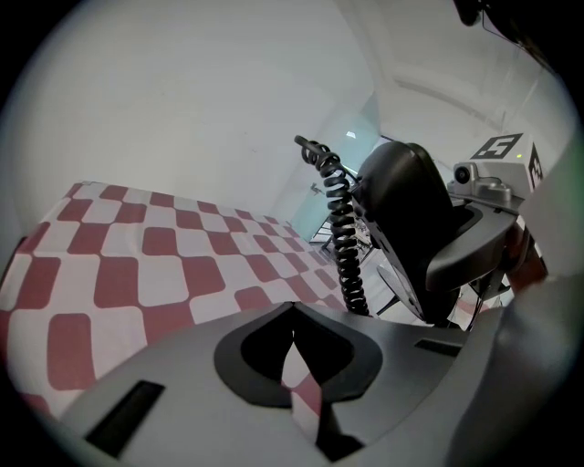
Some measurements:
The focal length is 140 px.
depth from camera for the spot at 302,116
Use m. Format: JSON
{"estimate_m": 0.919}
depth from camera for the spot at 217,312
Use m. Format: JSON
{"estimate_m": 0.174}
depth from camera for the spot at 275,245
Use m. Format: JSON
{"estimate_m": 0.439}
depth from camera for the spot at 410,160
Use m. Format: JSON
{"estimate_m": 0.052}
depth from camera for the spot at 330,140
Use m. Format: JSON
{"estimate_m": 1.226}
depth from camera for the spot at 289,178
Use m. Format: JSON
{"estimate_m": 1.286}
